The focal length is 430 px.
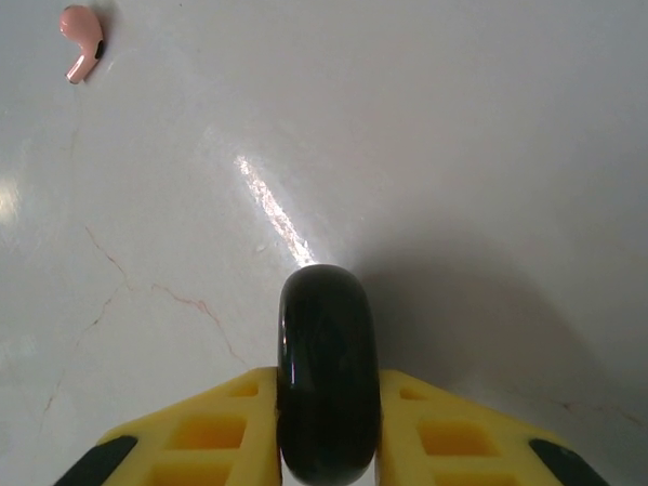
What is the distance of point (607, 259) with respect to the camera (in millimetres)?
87

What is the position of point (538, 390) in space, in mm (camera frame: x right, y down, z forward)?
(49, 34, 97)

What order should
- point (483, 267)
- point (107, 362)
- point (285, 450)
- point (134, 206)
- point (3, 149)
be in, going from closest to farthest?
point (285, 450) < point (483, 267) < point (134, 206) < point (107, 362) < point (3, 149)

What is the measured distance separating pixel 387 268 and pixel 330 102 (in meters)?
0.049

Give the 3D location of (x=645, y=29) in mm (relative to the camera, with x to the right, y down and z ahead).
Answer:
(61, -41, 80)

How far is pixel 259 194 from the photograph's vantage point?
13.7 cm

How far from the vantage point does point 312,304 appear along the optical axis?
0.286 ft

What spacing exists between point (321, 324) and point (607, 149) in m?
0.068

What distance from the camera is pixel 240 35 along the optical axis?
0.135 meters

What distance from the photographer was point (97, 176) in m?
0.188

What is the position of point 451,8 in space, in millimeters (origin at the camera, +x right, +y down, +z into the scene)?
(30, -56, 99)

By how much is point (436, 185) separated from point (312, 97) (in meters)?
0.045

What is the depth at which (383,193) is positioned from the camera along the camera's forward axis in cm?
11.3

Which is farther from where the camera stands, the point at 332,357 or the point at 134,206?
the point at 134,206

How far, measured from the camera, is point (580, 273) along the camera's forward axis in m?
0.090

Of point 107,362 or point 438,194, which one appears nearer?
point 438,194

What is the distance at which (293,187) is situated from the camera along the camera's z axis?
12.9cm

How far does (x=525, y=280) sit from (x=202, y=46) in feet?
0.414

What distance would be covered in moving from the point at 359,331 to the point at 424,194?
1.61 inches

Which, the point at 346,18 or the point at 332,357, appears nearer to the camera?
the point at 332,357

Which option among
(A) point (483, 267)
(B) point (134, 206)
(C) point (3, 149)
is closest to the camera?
(A) point (483, 267)

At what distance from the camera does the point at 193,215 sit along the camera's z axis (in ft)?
0.511

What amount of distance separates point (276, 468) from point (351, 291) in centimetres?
3.7
